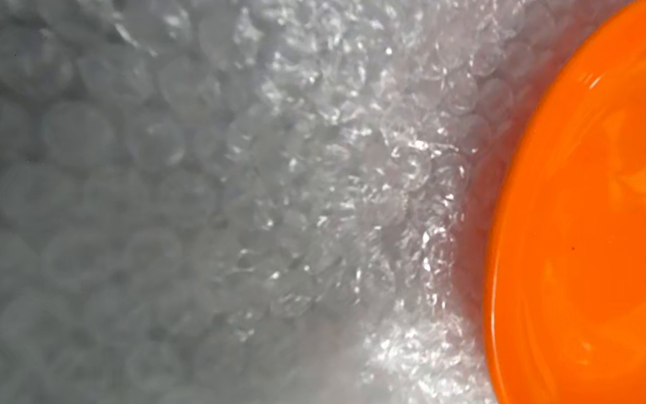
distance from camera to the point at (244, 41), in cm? 9.7
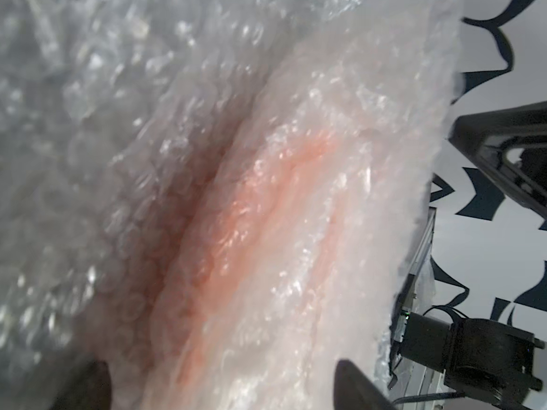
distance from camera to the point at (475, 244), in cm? 74.1
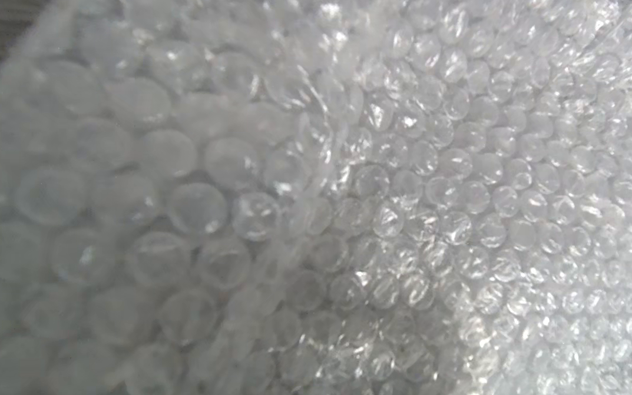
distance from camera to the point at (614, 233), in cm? 11.5
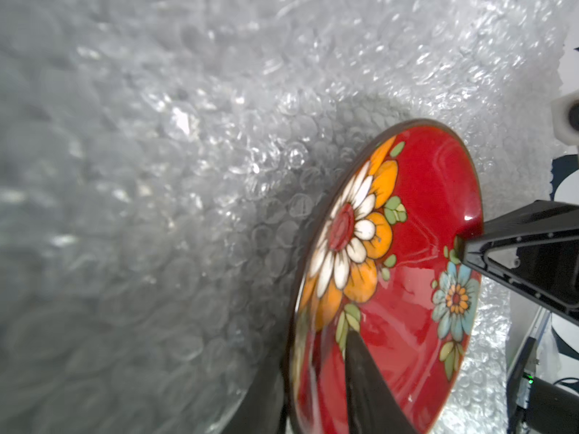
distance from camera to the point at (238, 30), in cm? 7.1
